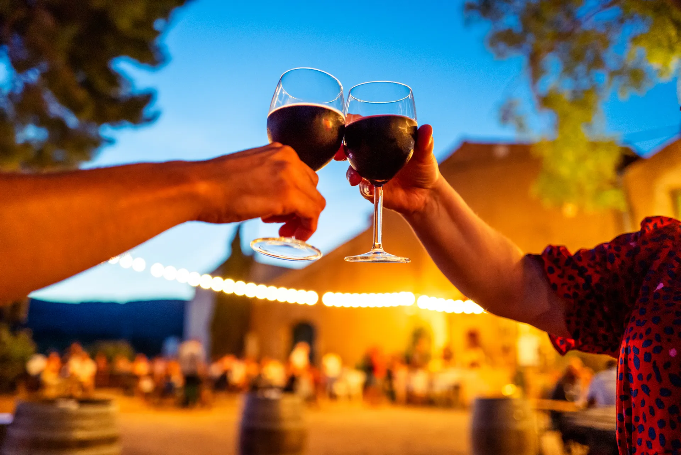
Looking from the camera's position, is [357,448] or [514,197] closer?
[357,448]

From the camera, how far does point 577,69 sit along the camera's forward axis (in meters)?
7.85

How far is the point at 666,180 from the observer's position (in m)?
2.22

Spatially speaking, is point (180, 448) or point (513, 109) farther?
point (513, 109)

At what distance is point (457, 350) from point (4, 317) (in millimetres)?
13204

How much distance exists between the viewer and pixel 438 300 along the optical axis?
9.44 metres

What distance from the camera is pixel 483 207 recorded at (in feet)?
48.9

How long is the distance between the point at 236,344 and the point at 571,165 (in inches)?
582

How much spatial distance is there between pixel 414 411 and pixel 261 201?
12.3 meters

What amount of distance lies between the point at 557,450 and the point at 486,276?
7.20m

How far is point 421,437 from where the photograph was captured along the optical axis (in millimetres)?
7711

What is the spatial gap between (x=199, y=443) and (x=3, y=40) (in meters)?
6.68

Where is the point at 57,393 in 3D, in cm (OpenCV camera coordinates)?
(-653, 383, 1045)

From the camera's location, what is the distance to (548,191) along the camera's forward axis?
1067 cm

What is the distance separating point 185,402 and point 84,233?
485 inches

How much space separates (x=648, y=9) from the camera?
1.59 m

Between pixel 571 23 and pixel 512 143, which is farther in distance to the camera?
pixel 512 143

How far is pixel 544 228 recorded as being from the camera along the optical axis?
14.4 meters

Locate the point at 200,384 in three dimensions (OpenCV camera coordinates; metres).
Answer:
(-3.53, 3.96, 11.41)

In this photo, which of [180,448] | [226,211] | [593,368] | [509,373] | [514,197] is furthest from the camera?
[514,197]

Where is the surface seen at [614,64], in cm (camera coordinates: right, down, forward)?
(378, -225, 625)

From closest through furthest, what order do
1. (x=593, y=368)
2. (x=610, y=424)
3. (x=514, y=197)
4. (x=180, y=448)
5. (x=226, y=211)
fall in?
(x=226, y=211) → (x=610, y=424) → (x=180, y=448) → (x=593, y=368) → (x=514, y=197)

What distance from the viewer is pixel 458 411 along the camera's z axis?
11750 millimetres
